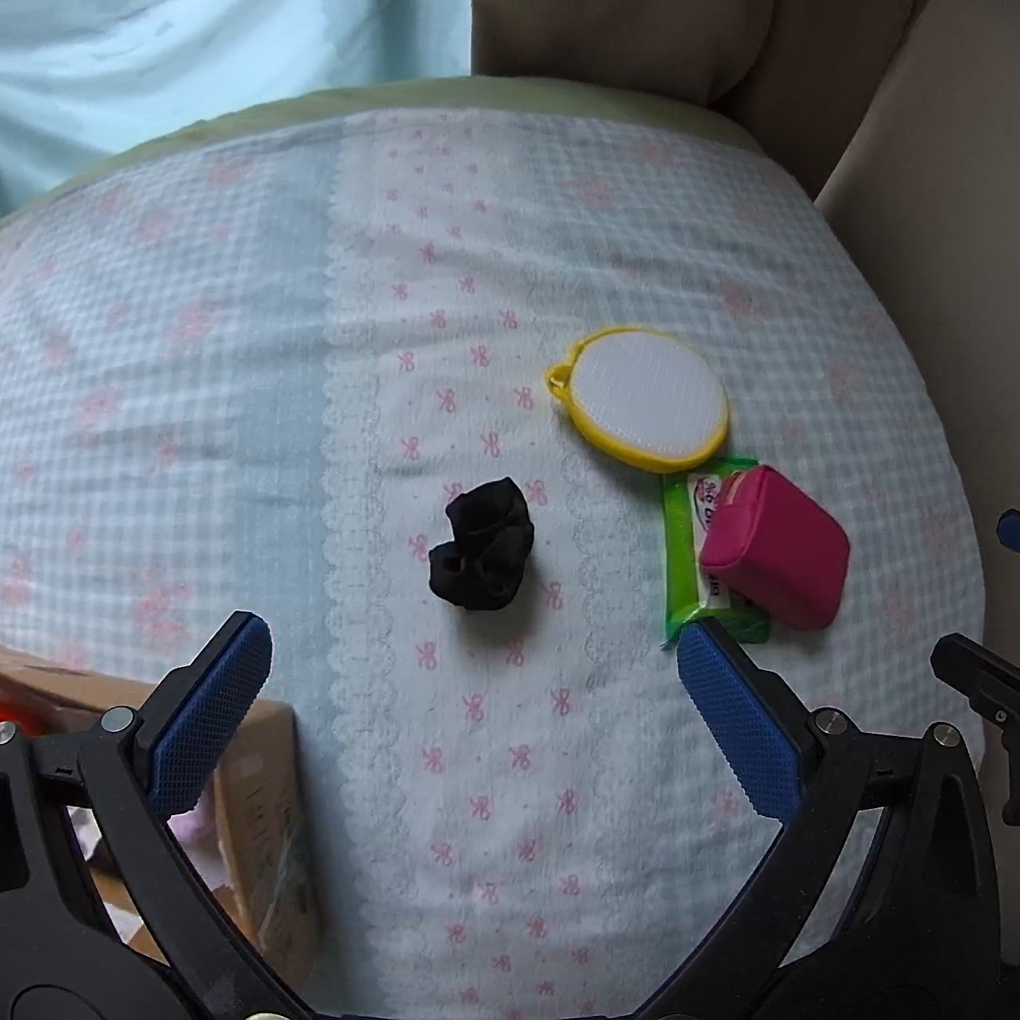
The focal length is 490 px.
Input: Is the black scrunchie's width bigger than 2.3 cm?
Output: Yes
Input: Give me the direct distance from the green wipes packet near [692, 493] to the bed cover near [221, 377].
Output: 32.3 cm
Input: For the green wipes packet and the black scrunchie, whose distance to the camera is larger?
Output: The green wipes packet
